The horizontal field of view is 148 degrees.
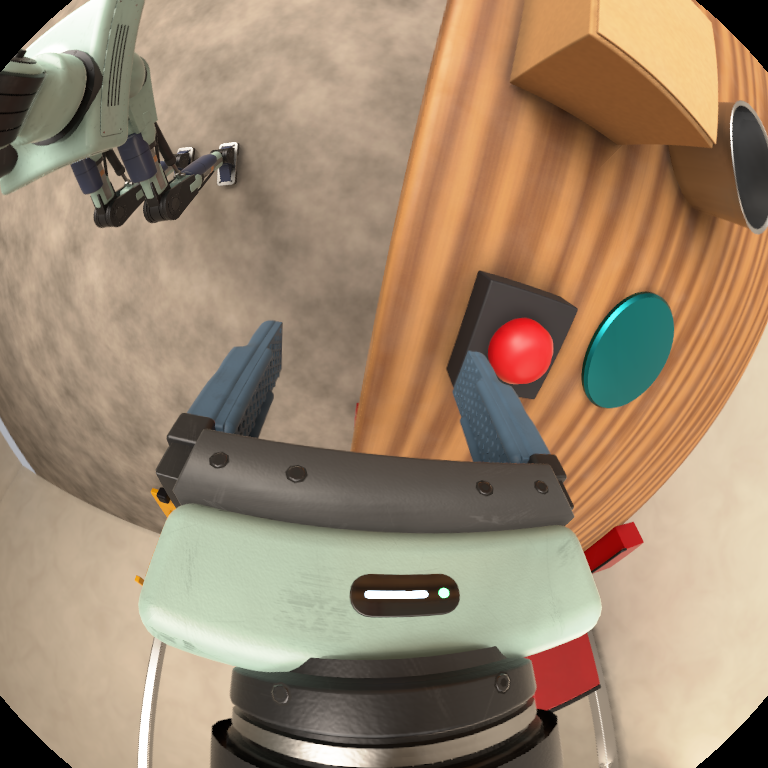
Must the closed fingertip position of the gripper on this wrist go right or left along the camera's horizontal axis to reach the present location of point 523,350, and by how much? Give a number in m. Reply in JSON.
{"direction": "right", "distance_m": 0.121}

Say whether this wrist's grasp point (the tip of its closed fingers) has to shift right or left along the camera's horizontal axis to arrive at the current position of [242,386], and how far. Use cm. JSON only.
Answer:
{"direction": "left", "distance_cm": 4.3}

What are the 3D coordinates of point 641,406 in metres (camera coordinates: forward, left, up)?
(0.363, -0.426, -0.037)

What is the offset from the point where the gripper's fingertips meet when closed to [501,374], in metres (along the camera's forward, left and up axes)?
(0.098, -0.110, -0.005)

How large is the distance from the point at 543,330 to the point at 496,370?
0.183 ft

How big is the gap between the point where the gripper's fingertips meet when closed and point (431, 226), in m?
0.149

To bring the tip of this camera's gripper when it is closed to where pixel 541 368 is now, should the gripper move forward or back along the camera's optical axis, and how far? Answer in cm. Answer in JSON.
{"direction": "forward", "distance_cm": 8.4}

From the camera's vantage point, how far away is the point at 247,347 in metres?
0.112

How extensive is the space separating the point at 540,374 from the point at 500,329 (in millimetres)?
55

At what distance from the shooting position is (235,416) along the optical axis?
8.3 cm

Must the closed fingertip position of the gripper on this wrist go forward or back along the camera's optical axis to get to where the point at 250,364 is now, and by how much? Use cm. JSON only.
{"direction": "back", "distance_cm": 4.8}

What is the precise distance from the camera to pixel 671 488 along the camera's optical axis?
125.2 centimetres

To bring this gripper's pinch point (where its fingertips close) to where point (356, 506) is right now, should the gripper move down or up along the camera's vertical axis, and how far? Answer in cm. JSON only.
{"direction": "down", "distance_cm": 3.7}

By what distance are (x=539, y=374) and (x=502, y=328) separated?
5.4 cm

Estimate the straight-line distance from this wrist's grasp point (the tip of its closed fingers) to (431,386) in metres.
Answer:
0.180

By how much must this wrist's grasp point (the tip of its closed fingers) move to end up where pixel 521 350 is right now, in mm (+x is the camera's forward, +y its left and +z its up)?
(75, -119, 15)

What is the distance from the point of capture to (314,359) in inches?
47.77

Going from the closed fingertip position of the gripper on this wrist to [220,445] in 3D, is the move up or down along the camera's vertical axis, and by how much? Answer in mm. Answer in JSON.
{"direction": "down", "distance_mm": 27}

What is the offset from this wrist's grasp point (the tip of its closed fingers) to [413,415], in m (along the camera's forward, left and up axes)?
(0.194, -0.040, -0.050)

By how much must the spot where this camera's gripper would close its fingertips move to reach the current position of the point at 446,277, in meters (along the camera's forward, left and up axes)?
(0.101, -0.062, 0.083)
